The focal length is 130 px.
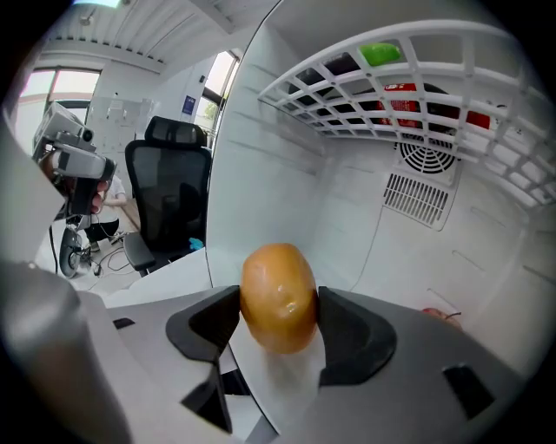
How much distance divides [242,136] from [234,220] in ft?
0.419

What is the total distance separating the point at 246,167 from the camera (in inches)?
7.13

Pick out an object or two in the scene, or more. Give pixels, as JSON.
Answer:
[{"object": "blue wall sign", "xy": [189, 107]}]

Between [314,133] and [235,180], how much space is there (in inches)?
6.51

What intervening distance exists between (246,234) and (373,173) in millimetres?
236

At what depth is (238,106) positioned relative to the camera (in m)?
0.138

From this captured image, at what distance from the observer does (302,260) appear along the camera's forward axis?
9.7 centimetres

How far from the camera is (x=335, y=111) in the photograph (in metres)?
0.128

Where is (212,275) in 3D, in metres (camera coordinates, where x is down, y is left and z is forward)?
(0.080, 0.098, 0.177)

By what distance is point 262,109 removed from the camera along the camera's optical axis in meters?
0.153

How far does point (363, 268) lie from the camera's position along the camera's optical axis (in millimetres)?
186

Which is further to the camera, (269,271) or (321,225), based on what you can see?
(321,225)

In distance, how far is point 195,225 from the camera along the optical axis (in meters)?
0.788

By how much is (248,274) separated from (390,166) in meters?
0.233

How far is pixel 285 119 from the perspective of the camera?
0.175 m

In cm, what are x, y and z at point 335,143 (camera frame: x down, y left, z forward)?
(-15.8, -11.6, 22.9)

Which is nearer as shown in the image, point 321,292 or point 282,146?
point 321,292

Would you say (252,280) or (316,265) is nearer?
(252,280)
